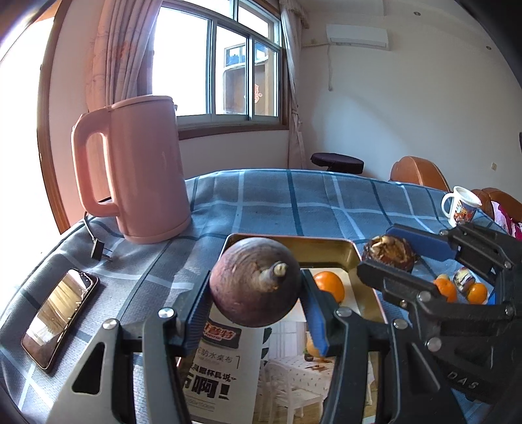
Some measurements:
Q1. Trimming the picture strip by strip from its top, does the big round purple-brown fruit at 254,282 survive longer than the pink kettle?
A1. Yes.

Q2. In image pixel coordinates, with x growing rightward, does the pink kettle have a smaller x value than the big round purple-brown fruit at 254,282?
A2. Yes.

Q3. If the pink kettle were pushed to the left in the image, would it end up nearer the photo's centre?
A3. No.

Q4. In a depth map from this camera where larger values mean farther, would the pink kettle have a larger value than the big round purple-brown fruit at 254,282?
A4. Yes.

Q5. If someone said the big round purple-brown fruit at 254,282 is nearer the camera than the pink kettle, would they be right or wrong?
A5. Right.

